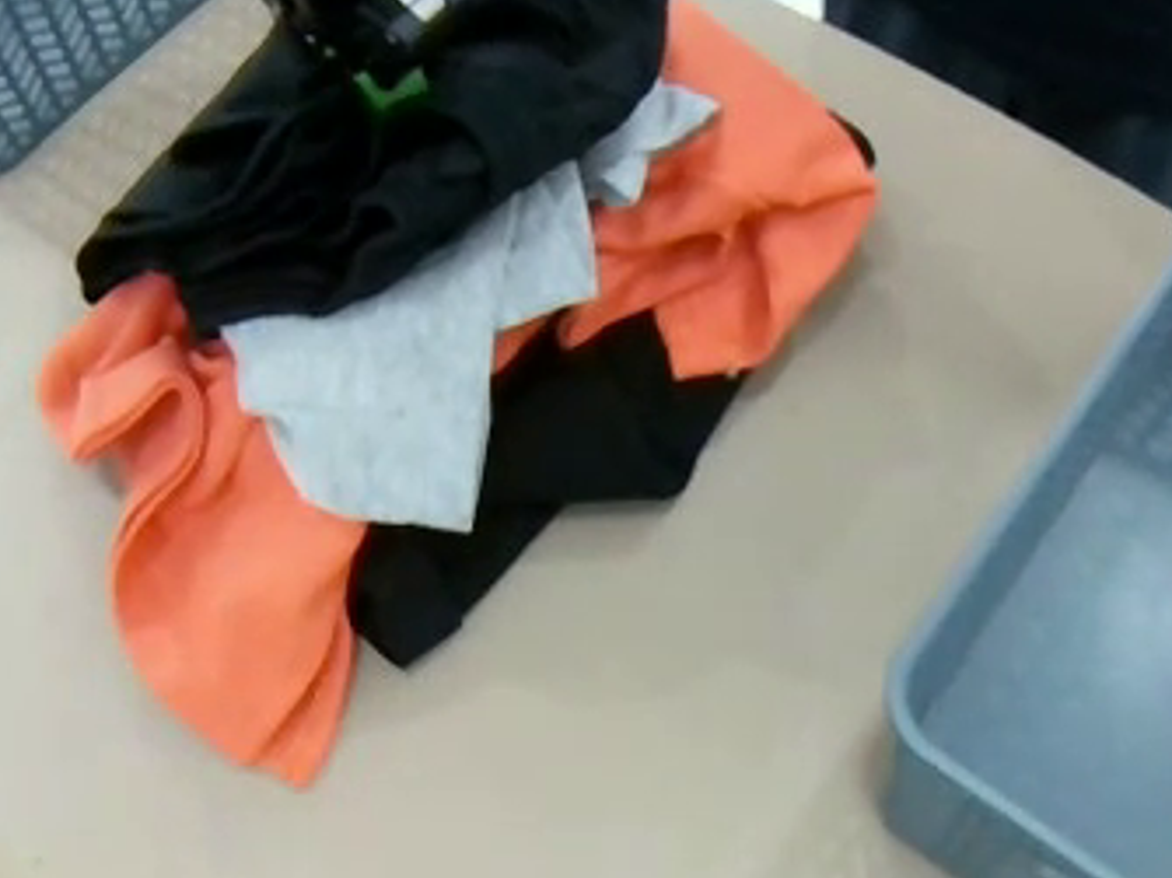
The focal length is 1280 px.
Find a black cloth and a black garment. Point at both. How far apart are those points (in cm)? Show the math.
Black cloth: at (596, 425), depth ≈ 48.5 cm
Black garment: at (299, 197), depth ≈ 39.6 cm
Offset in the image plane ≈ 11.5 cm
Depth offset = 48.5 - 39.6 = 8.9 cm
Distance = √(offset in the image plane² + depth offset²) = √(11.5² + 8.9²) = 14.5 cm
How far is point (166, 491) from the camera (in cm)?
45.5
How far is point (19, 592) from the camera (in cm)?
48.3
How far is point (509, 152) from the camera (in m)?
0.391
